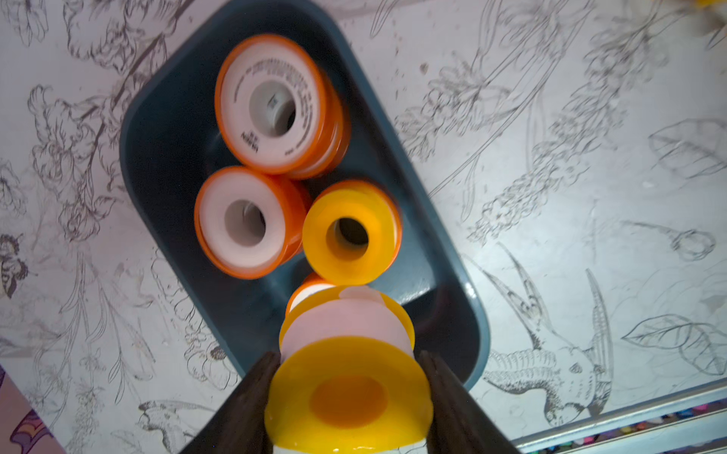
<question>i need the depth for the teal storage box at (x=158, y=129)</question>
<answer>17.8 cm</answer>
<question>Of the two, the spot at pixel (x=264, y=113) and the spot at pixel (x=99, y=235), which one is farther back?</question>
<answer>the spot at pixel (x=99, y=235)</answer>
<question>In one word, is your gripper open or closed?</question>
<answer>Closed</answer>
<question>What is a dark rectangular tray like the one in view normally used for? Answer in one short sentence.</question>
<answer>It is used for holding small items together.</answer>
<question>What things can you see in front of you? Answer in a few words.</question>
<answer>Spools, a dark tray and a patterned tablecloth.</answer>
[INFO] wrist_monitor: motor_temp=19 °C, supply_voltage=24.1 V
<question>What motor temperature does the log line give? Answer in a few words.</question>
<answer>19 °C</answer>
